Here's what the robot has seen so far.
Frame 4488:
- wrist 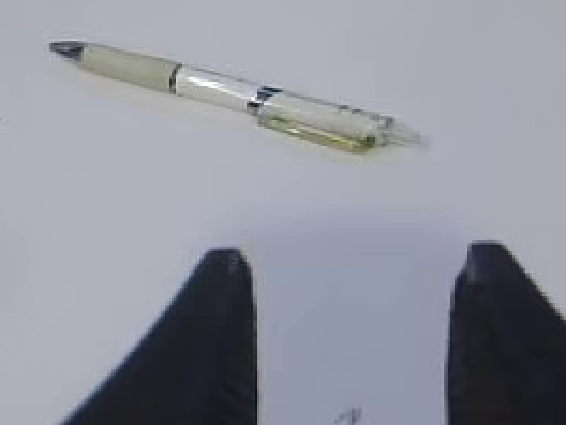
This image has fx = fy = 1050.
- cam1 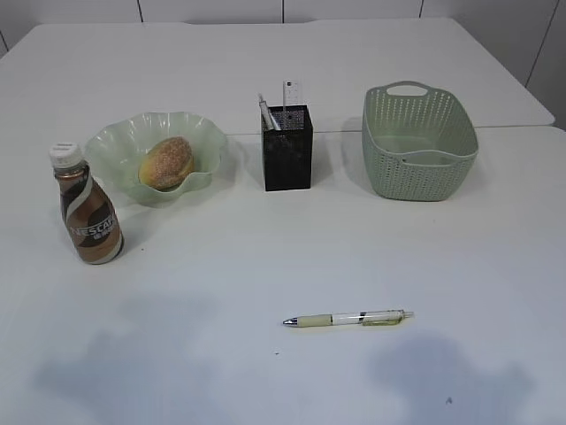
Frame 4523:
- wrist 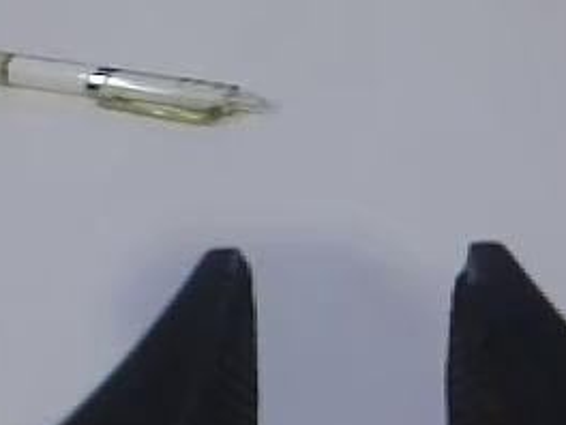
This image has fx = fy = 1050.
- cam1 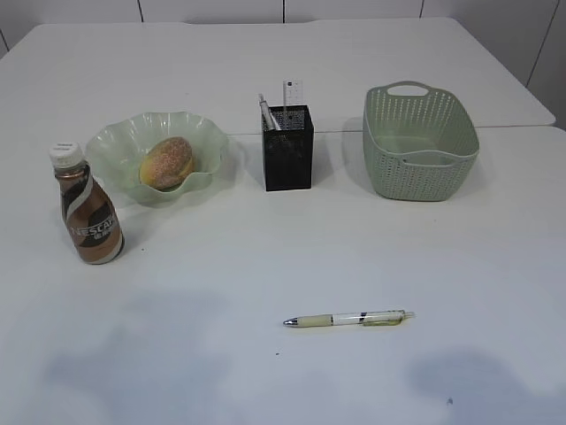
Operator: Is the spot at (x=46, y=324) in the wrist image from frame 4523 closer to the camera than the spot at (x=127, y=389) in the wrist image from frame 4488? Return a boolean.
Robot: False
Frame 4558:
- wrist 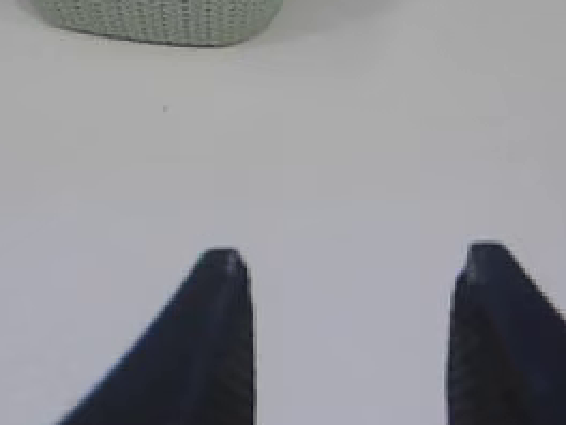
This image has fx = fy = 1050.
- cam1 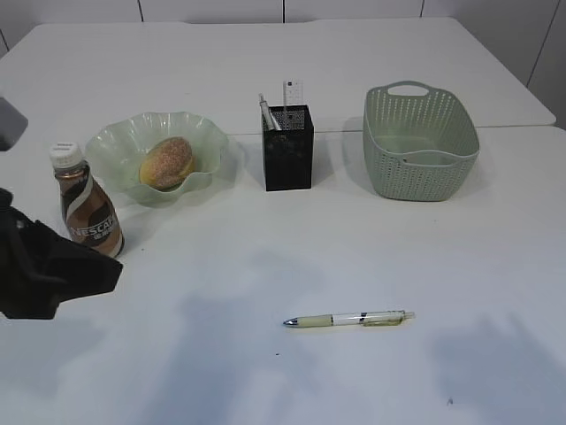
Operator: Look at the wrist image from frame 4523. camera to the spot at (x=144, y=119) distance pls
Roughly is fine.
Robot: 15 in
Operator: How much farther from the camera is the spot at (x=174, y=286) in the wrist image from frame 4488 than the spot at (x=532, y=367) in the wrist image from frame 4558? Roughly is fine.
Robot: 11 in
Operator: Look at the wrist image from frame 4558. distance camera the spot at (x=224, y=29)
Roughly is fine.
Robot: 19 in
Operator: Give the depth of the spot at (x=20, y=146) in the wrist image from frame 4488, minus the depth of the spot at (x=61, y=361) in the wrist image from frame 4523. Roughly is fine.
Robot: 2 in
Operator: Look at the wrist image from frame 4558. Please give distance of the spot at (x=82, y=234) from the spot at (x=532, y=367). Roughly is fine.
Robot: 14 in
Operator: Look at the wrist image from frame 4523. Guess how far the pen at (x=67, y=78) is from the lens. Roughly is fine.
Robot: 15 in
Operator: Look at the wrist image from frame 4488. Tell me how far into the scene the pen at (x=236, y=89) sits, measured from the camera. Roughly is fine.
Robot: 15 in
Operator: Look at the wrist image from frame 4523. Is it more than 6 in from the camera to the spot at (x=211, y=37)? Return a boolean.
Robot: True
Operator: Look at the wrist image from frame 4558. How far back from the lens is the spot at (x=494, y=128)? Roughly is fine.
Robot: 19 in
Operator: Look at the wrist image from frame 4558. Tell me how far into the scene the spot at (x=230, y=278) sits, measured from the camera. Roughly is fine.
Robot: 4 in
